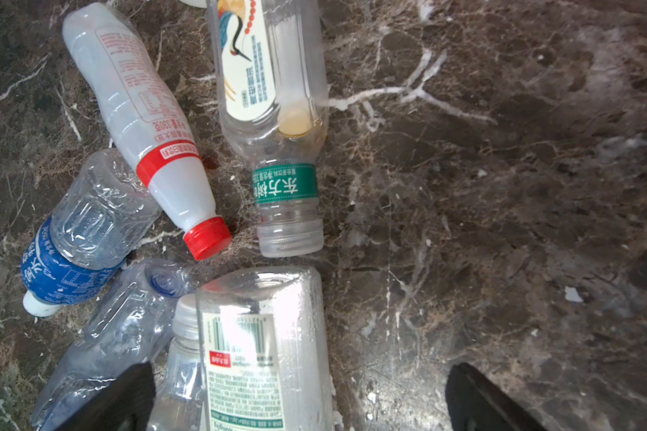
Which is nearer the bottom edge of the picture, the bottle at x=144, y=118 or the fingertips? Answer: the fingertips
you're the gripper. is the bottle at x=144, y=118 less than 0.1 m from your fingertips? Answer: no
